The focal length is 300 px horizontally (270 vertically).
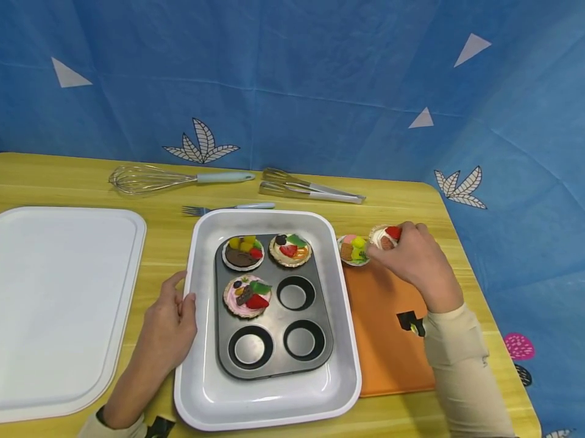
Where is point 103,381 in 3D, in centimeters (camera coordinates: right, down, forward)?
(-26.5, 25.3, 41.8)

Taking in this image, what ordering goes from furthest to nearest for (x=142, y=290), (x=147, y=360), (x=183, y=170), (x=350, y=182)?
1. (x=350, y=182)
2. (x=183, y=170)
3. (x=142, y=290)
4. (x=147, y=360)

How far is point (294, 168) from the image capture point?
2.283 ft

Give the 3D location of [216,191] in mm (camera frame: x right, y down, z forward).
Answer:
(-162, -65, 638)

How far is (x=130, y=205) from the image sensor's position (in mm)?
585

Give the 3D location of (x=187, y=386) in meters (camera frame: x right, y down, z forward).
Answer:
(-0.147, 0.261, 0.417)

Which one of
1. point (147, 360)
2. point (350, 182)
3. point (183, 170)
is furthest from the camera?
point (350, 182)

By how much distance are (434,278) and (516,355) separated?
456 millimetres

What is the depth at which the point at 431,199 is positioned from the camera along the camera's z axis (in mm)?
726

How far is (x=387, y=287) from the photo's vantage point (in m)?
0.578

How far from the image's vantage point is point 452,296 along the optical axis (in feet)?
1.205

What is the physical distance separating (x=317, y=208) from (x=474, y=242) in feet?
1.349

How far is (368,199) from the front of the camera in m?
0.696

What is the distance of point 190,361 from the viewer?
429 millimetres

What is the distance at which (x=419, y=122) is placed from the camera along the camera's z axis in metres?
0.589

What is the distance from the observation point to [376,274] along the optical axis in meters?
0.587

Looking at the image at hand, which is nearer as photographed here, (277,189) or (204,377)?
(204,377)

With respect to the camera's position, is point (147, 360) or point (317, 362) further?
point (317, 362)

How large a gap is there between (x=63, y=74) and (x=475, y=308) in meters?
0.858

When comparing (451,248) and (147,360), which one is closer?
(147,360)

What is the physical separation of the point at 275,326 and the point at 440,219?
47.5 centimetres

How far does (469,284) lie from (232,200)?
541mm

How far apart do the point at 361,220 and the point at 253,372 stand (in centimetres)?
39.5
